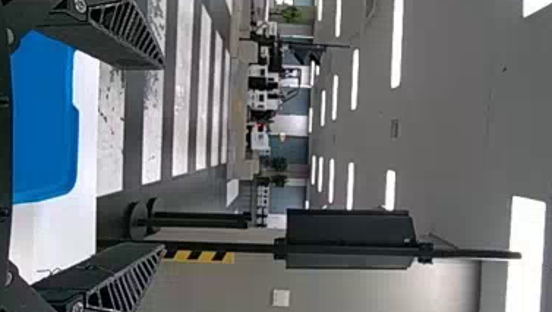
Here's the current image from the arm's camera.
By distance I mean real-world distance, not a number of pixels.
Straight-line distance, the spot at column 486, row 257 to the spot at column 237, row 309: 1.7 metres.
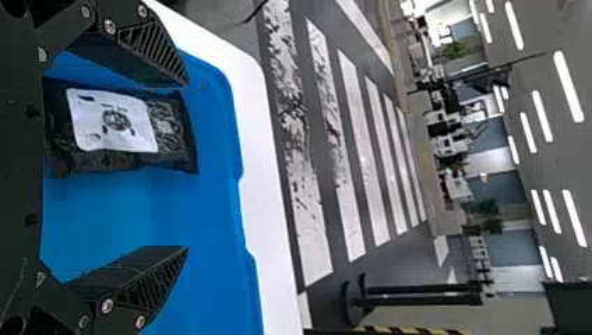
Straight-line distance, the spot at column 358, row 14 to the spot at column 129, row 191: 5.3 metres.
